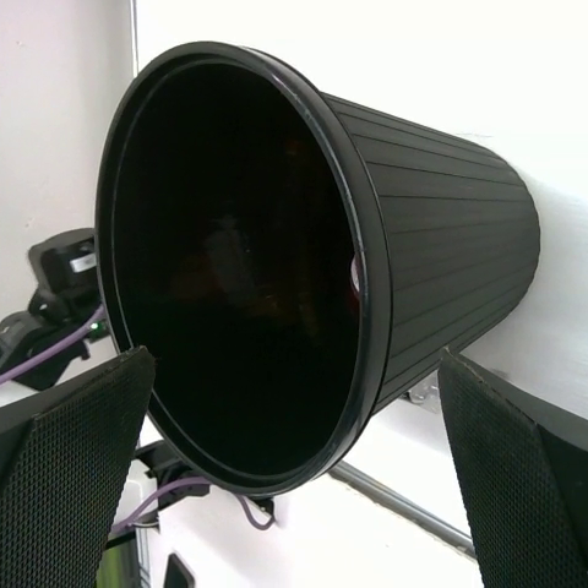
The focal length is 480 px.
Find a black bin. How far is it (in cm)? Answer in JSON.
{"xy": [299, 239], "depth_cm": 41.6}
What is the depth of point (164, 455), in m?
0.651
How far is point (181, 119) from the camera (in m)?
0.301
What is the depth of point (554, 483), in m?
0.078
